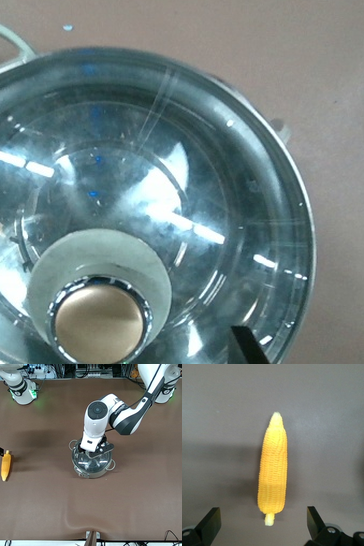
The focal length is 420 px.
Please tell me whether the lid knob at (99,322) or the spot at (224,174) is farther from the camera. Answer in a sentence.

Depth comparison of the lid knob at (99,322) and the spot at (224,174): the farther is the spot at (224,174).

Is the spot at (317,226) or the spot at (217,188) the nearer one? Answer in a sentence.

Between the spot at (317,226) and the spot at (217,188), the one more in the foreground is the spot at (217,188).

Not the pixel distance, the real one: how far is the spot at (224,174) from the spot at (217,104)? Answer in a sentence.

The direct distance between the spot at (224,174) and the spot at (217,104) works out to 6.4 centimetres.

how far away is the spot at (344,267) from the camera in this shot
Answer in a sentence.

The depth of the spot at (344,267) is 40.2 centimetres.

